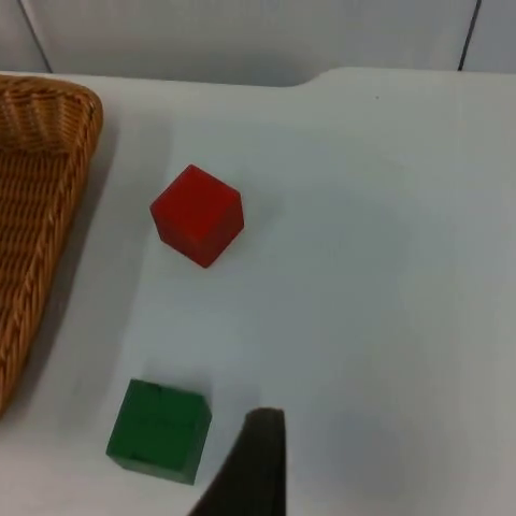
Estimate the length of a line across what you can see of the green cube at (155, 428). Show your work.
True size ≈ 6.1 cm
Endpoints: (118, 418), (205, 442)
Size in pixels = √((205 - 118)² + (442 - 418)²) = 90 px
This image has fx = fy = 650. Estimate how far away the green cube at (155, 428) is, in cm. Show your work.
Distance from the camera = focal length · true size / size in pixels = 650 · 6.1 / 90 = 44.1 cm
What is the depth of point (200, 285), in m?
0.510
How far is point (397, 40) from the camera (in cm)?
58.2
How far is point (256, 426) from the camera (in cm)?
10.6
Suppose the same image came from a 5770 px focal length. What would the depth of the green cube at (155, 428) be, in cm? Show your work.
Distance from the camera = focal length · true size / size in pixels = 5770 · 6.1 / 90 = 391.1 cm
